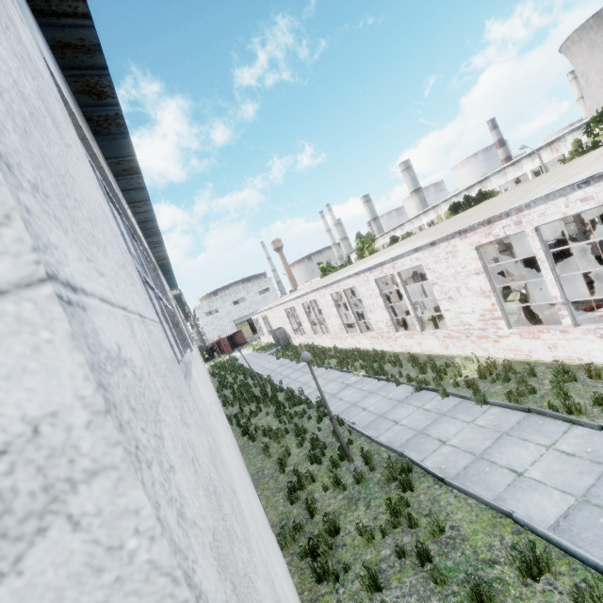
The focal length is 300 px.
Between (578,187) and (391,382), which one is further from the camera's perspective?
(391,382)

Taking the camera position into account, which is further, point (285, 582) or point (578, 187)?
point (578, 187)

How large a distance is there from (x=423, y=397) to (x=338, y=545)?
6014mm

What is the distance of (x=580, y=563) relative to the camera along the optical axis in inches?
171

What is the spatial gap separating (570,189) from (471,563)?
28.3ft

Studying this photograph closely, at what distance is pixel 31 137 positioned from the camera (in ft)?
2.07

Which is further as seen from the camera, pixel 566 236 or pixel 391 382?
pixel 566 236

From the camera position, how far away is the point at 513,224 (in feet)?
30.0

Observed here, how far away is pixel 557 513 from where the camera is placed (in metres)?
5.11

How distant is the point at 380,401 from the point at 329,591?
23.1 ft

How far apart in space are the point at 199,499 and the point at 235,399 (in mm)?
21363

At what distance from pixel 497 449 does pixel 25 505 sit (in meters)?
8.89

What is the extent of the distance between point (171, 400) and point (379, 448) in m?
9.42

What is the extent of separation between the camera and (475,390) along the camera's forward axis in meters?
9.27

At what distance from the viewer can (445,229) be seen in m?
13.2

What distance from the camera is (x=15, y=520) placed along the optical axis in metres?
0.36

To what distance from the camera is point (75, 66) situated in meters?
2.85

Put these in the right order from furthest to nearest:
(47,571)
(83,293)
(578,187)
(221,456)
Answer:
1. (578,187)
2. (221,456)
3. (83,293)
4. (47,571)

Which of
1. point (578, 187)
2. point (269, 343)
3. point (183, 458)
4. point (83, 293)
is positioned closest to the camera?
point (83, 293)

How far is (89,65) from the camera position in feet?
9.47

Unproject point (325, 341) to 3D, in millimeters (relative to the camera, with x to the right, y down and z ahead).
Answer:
(2072, 3453, 26000)

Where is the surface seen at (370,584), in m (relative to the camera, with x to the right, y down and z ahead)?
(1.21, 4.95, 5.27)

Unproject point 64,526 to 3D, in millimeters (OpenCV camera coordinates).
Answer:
(-291, 276, 370)
